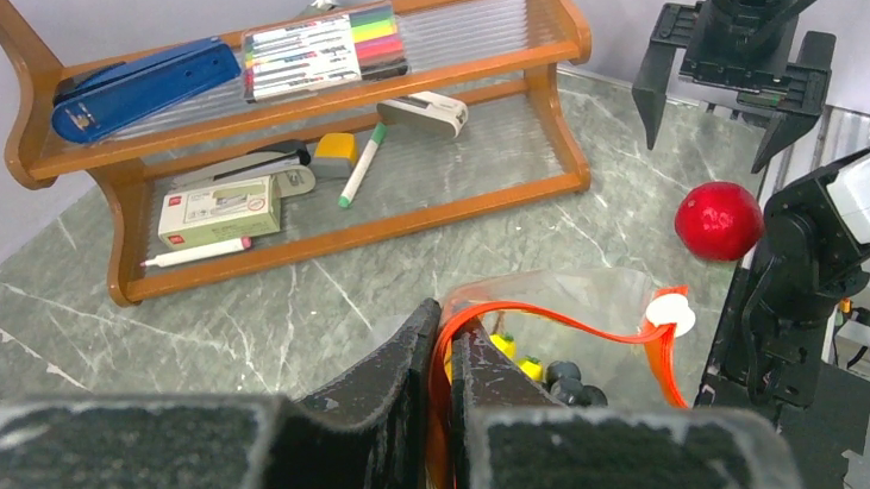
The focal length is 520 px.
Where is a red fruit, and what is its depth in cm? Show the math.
Pixel: (719, 217)
Opposite edges: (690, 249), (748, 192)
Span in the image = √((748 - 690)² + (249 - 192)²) = 81 px
Real span ≈ 7.2 cm
Depth = focal length × real span / span in the image = 520 × 7.2 / 81 = 46.2 cm
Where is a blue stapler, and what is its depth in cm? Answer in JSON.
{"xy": [110, 96], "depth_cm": 42.8}
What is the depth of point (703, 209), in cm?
46.8
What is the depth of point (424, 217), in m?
0.53
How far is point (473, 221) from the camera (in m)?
0.55
